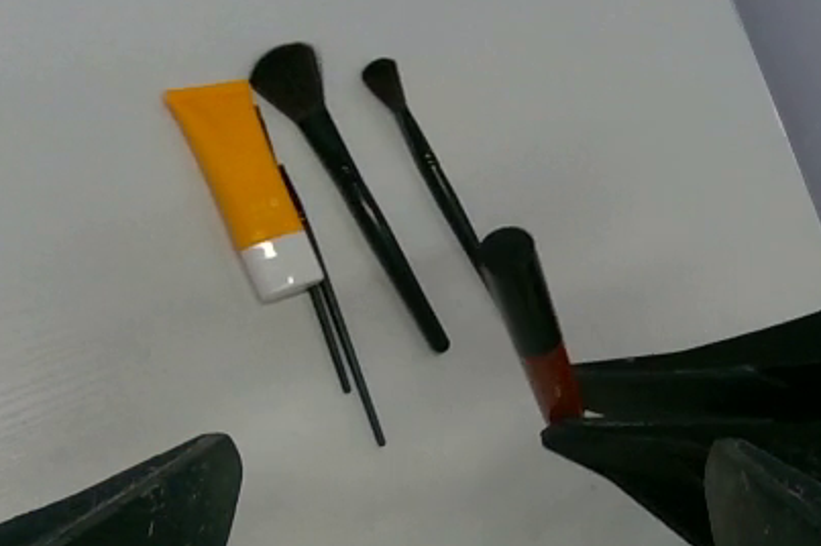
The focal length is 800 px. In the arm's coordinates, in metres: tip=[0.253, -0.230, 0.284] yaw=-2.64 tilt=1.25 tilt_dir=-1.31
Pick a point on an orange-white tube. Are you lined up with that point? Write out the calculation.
Orange-white tube: pixel (239, 186)
Going straight down, the gripper lands at: (146, 534)
Gap right in the picture ≈ 0.019 m
Gap up in the picture ≈ 0.171 m
Picture right, in the arm's axes = (cos(yaw), sin(yaw)) = (cos(-2.64), sin(-2.64)) = (-0.877, -0.481)
Picture up, in the arm's axes = (-sin(yaw), cos(yaw)) = (0.481, -0.877)
Move = gap right × picture right + gap up × picture up = 0.019 × (-0.877, -0.481) + 0.171 × (0.481, -0.877) = (0.066, -0.159) m
New position = tip + move = (0.253, -0.230) + (0.066, -0.159) = (0.319, -0.389) m
Length of the move = √(0.066² + (-0.159)²) = 0.172 m
Lined up (within 0.02 m)? 0.172 ≥ 0.02, so no
